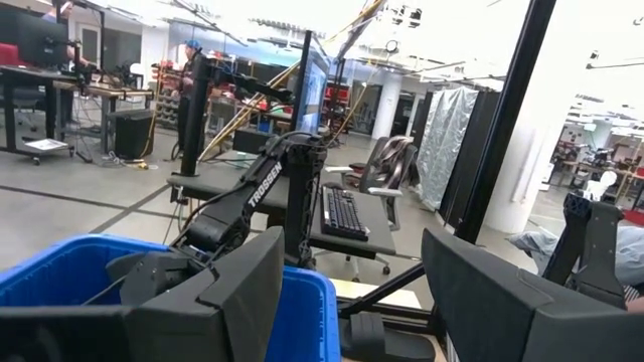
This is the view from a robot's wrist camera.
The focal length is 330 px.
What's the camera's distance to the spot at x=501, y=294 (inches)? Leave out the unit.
2.6
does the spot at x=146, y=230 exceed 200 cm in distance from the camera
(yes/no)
Yes
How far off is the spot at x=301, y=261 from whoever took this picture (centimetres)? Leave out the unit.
70.3
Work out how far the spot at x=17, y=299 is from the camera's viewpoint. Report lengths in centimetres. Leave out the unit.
42.1
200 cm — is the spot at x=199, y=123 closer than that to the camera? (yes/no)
Yes
